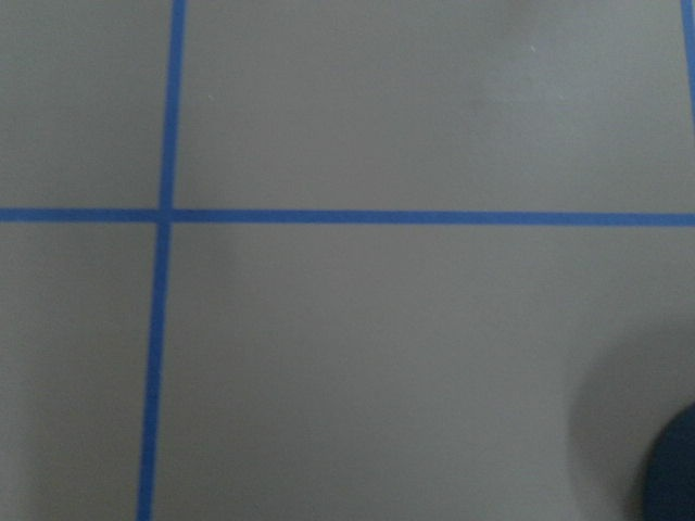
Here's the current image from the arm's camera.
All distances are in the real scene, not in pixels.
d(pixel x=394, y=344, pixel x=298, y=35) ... 0.24 metres
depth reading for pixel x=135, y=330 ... 0.34 metres
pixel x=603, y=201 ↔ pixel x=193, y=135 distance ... 0.31 metres
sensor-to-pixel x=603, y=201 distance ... 0.38 metres
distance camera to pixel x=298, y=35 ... 0.38 metres
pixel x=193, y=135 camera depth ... 0.36 metres
